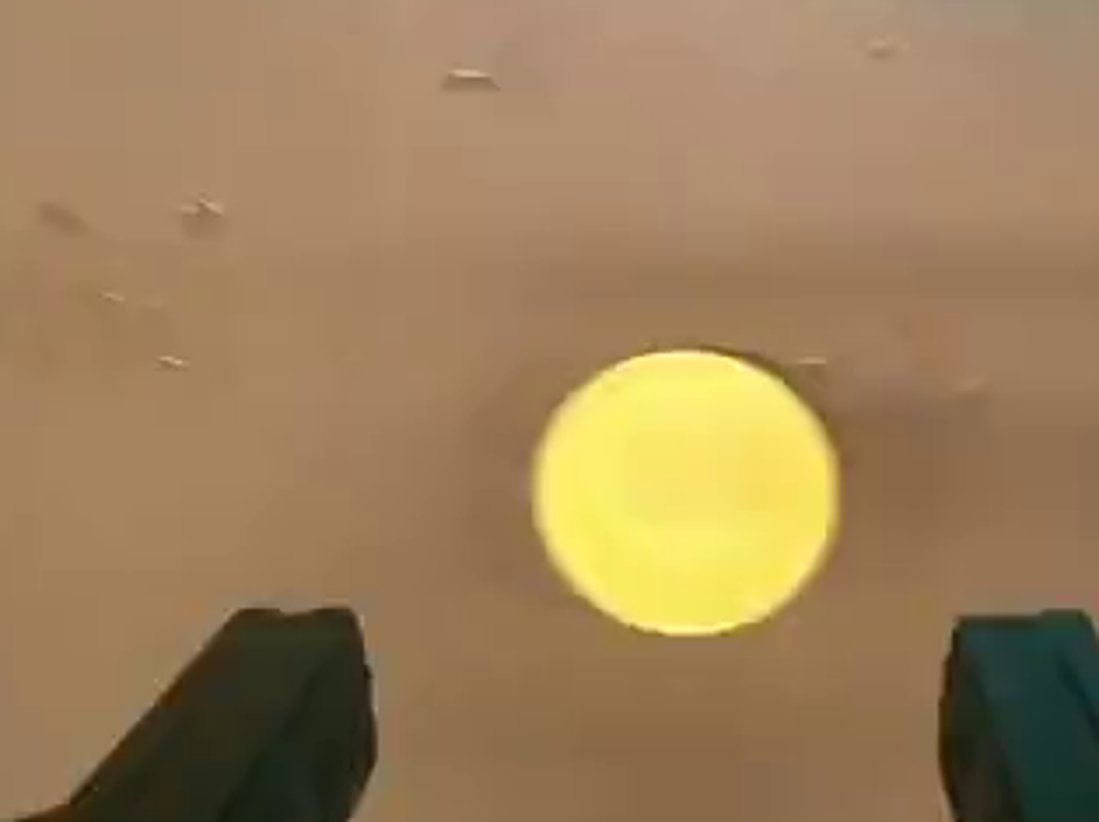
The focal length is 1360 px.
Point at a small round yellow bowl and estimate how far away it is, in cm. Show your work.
Position in the image: (684, 473)
Edges: (537, 493), (838, 493)
Size in pixels = 838 - 537 = 301 px
Actual size ≈ 12.2 cm
Distance = focal length * actual size / size in pixels = 1360 * 12.2 / 301 = 55.1 cm
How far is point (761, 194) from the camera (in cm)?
57.5
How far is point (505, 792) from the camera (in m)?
0.615
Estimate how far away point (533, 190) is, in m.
0.576
